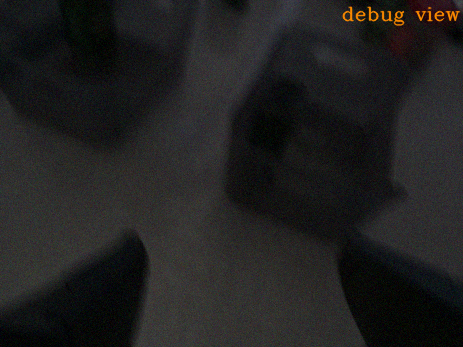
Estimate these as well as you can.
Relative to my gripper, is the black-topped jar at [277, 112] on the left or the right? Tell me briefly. Going by the photo, right.
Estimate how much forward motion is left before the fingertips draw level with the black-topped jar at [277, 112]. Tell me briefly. 7.1 inches in the pointing direction.
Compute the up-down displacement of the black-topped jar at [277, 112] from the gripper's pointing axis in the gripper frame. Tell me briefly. Estimate: 0.8 inches up.
